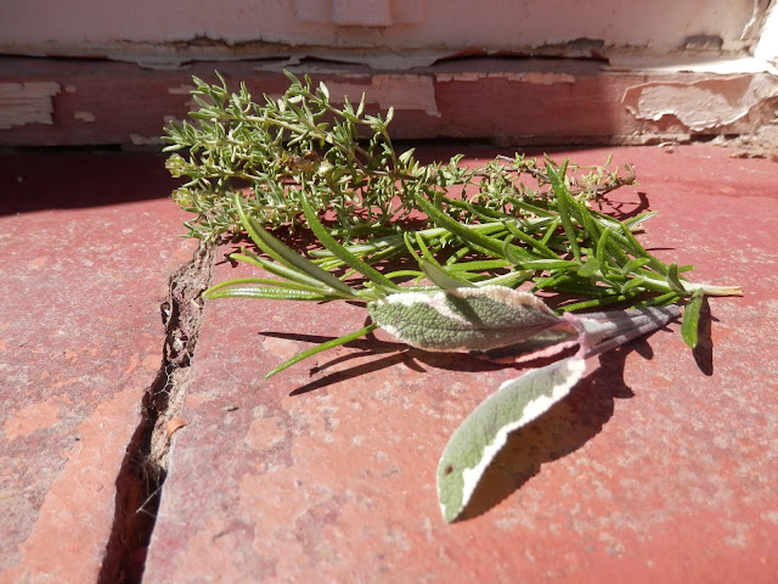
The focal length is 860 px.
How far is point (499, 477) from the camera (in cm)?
16.8
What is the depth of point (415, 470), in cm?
17.0
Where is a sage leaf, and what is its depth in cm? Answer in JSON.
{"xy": [464, 318], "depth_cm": 17.9}
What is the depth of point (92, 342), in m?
0.21
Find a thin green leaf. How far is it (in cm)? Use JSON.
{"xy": [497, 428], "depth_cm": 16.3}
